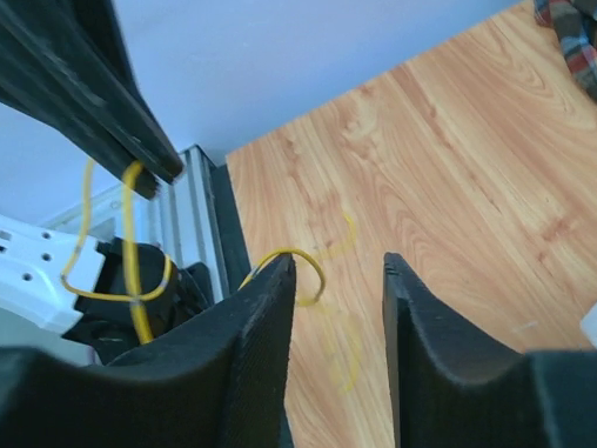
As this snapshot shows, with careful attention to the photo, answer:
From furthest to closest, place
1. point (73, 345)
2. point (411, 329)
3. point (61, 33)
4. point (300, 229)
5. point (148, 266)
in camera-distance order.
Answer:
point (73, 345) → point (300, 229) → point (148, 266) → point (61, 33) → point (411, 329)

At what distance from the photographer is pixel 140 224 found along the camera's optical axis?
67.6 cm

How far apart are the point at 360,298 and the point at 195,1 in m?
0.386

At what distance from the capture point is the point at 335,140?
0.613 meters

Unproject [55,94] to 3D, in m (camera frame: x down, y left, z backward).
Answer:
(-0.028, 0.051, -0.112)

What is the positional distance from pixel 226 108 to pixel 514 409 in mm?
692

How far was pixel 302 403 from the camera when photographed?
442 mm

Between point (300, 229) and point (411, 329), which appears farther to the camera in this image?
point (300, 229)

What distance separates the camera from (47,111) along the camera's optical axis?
0.374 feet

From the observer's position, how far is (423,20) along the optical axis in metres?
0.659

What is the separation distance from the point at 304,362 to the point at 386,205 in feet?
0.585

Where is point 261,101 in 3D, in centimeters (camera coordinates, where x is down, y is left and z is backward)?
(-16.8, 4.9, -69.8)

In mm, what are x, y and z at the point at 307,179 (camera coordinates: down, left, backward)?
(-53, -12, -597)

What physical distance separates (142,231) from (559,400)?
0.667m

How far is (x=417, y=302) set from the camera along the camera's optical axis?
3.97 inches

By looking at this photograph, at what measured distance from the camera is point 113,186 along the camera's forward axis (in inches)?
29.37

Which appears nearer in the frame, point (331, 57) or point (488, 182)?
point (488, 182)

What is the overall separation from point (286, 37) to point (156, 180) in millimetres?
558

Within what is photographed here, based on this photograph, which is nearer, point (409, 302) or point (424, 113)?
point (409, 302)

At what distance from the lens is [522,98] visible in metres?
0.525

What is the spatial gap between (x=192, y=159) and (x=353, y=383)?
409 mm

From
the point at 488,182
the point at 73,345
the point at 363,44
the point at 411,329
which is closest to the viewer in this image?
the point at 411,329

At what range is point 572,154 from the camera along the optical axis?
459mm
